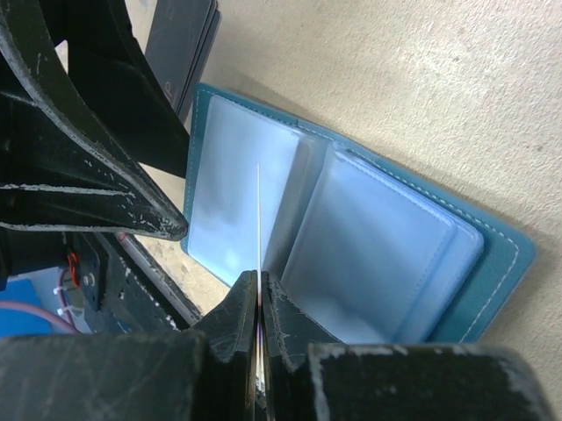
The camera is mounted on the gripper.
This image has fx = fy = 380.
Q: I want to know how far the spot at (543, 308) is from the camera. Use metres.
A: 0.117 m.
Q: I want to know how far the spot at (256, 312) is from the camera. Use metres.
A: 0.101 m.
Q: I want to know how far the spot at (216, 194) is from the camera. Use metres.
A: 0.198 m.
Q: I want to know how far the spot at (493, 132) is from the camera. Use metres.
A: 0.120 m.
Q: I want to know how far the spot at (485, 309) is from the camera. Use metres.
A: 0.123 m.
Q: I want to know how far the spot at (324, 174) is from the camera. Use metres.
A: 0.161 m.
Q: Estimate the camera's range to the spot at (352, 314). Use metres.
A: 0.157 m.
Q: Distance from the spot at (543, 308) to the spot at (352, 314)? Use metres.
A: 0.065 m.
